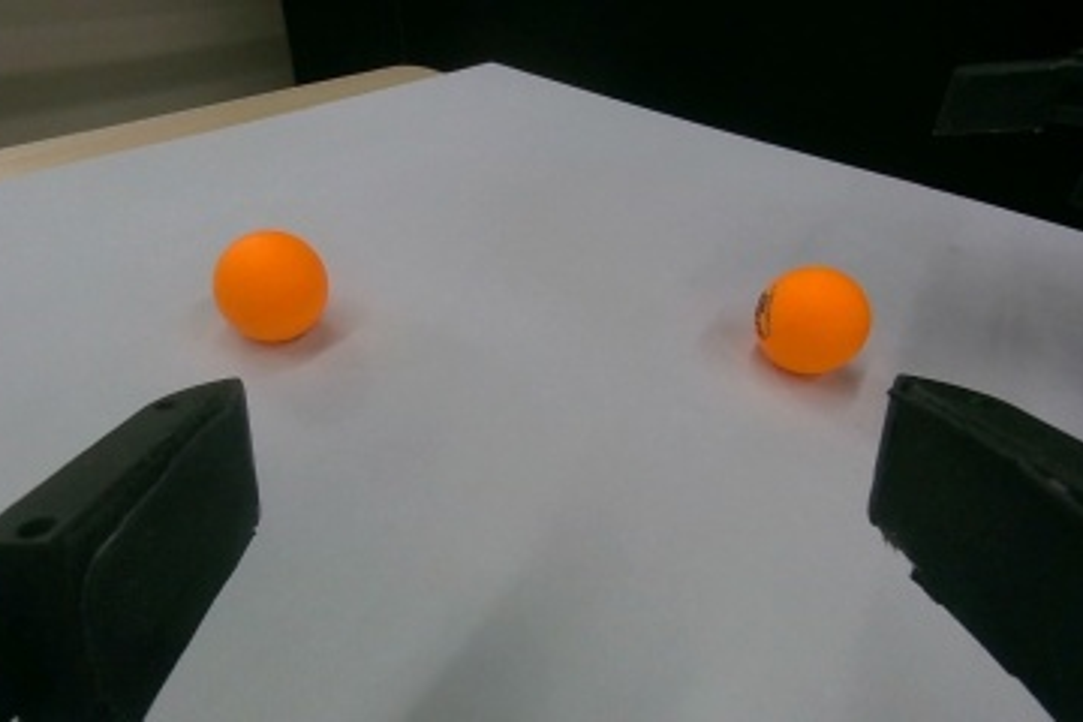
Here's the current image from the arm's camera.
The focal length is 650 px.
| camera depth of the orange ball near (269, 275) | 220 mm |
| the orange ball near (269, 275) grasp width | 37 mm |
